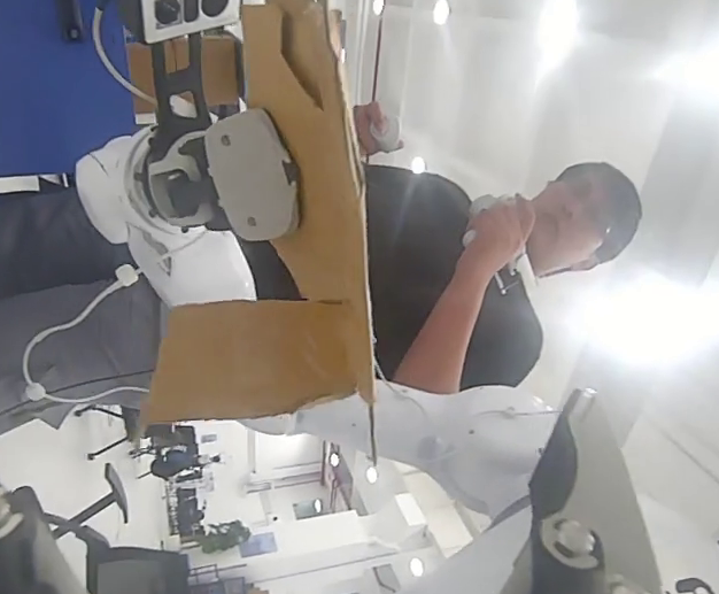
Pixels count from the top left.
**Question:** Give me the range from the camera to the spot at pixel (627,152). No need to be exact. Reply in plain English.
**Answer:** The distance between the lens and the spot at pixel (627,152) is 504 centimeters.

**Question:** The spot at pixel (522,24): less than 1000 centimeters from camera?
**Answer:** Yes

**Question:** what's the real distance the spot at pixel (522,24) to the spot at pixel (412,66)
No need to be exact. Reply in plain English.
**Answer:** The distance separating the spot at pixel (522,24) and the spot at pixel (412,66) is roughly 158 centimeters.

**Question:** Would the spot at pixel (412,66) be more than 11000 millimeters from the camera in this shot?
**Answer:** No

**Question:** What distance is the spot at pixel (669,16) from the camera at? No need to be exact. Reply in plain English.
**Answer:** The spot at pixel (669,16) has a depth from the camera of 477 centimeters.

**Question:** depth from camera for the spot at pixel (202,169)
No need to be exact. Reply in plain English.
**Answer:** The depth of the spot at pixel (202,169) is 31 centimeters.

